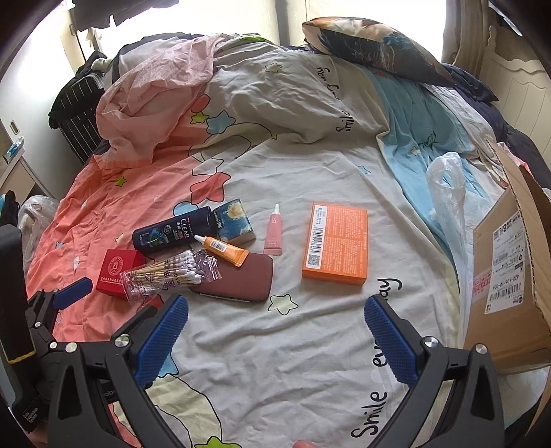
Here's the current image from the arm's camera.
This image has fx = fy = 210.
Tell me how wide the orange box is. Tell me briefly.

2.9 inches

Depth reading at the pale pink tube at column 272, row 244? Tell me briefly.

The depth is 10.7 inches.

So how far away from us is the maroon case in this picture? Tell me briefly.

The depth is 9.5 inches.

